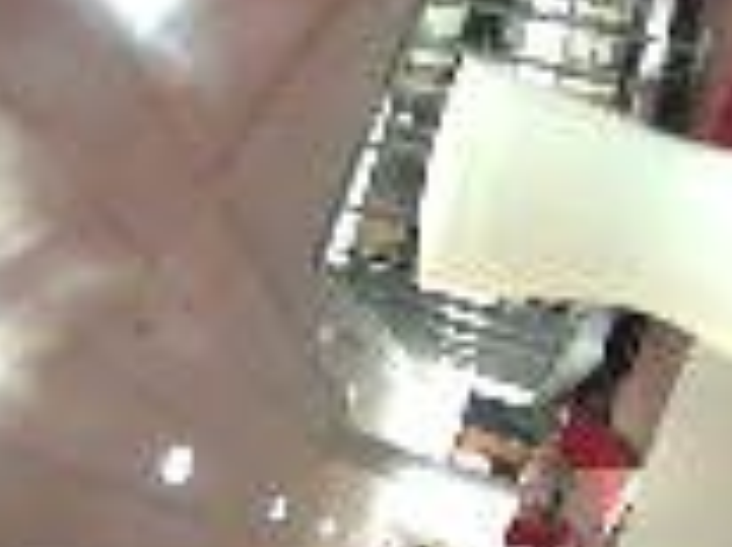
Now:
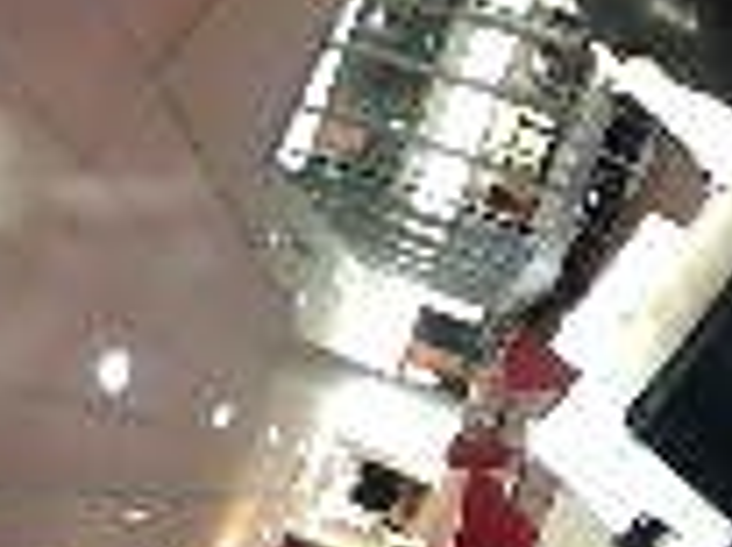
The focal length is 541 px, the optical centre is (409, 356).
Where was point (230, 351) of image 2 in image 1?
[285, 443]
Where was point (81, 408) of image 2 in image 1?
[138, 500]
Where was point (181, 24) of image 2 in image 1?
[229, 137]
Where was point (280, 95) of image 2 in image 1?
[324, 198]
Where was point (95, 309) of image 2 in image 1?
[152, 401]
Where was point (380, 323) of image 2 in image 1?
[430, 411]
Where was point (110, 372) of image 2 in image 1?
[167, 465]
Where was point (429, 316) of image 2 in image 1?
[478, 401]
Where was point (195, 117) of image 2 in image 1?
[246, 222]
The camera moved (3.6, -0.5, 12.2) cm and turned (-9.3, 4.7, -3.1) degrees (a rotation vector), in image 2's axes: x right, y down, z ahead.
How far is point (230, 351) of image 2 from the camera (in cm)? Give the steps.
Same point in image 1: (285, 443)
Lens distortion: small
Without the rotation = (285, 443) rotated by (9.3, -4.7, 3.1) degrees = (237, 347)
Shift in x = 237 - 230 = 7 px, too small to triangulate
Depth by eye ≈ 482.9 cm
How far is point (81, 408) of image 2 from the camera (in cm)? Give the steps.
Same point in image 1: (138, 500)
Lens distortion: too large to triangulate
Depth by eye ≈ 322.1 cm
